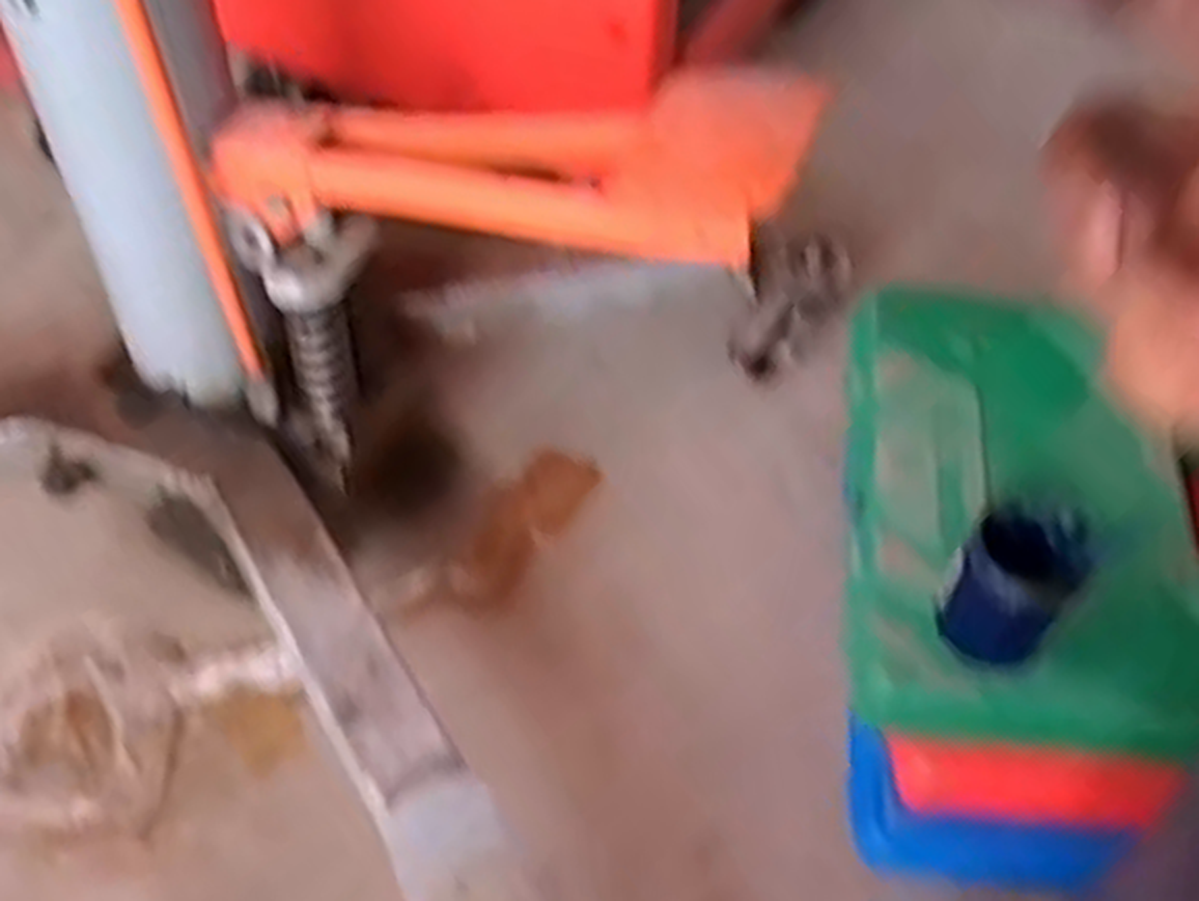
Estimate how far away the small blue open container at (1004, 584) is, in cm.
62.9
